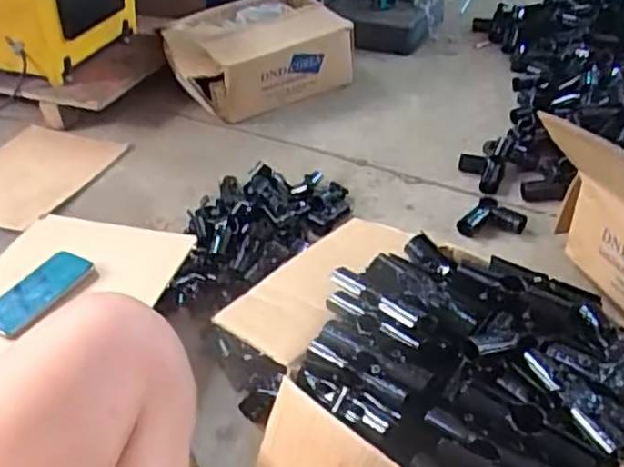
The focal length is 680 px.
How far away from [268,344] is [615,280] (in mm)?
500

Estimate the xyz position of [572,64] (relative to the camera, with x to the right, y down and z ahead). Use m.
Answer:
(0.546, -0.355, 1.430)

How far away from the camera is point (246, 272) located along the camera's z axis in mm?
992

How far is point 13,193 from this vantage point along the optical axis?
1.303 meters

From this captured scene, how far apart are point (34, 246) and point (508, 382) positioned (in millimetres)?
708

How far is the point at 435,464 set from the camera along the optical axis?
0.627m

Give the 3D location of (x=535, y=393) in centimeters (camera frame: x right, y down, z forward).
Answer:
(21.4, 15.4, 64.5)

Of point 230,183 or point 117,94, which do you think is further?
point 117,94

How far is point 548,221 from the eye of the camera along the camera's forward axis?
1.115 m

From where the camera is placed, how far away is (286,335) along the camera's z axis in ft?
2.481

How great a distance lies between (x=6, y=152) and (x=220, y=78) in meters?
0.492

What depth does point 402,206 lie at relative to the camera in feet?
3.861

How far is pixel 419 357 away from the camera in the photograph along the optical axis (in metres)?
0.686

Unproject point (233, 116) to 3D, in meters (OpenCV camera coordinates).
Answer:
(-0.162, -0.241, 1.419)

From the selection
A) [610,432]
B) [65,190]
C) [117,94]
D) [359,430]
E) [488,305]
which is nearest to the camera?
[610,432]

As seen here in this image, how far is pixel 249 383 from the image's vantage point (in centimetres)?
87.3

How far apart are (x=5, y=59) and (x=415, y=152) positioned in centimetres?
91.2

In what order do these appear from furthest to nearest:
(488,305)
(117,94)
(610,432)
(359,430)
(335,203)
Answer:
(117,94) → (335,203) → (488,305) → (359,430) → (610,432)

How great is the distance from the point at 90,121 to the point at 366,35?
2.209ft

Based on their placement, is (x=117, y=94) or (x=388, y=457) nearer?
(x=388, y=457)

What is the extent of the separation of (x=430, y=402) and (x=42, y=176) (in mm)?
989

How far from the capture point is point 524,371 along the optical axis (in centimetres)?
67.3

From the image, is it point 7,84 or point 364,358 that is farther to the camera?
point 7,84
